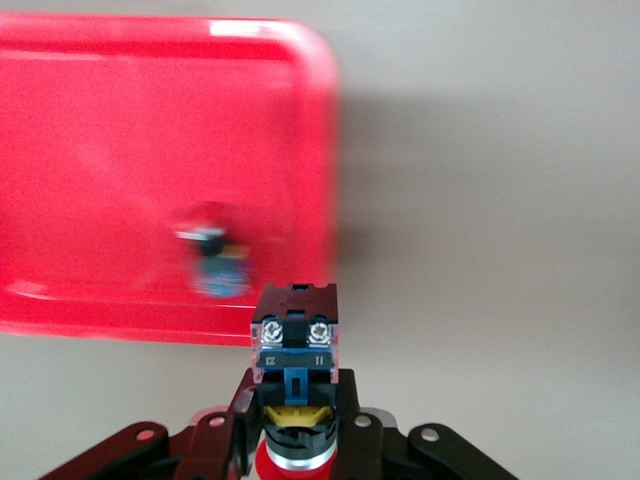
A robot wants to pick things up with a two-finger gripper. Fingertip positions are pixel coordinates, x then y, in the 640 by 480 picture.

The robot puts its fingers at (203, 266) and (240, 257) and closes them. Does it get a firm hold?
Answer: No

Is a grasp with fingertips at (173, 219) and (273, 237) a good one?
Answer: No

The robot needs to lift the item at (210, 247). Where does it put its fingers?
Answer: [[190, 271], [255, 252]]

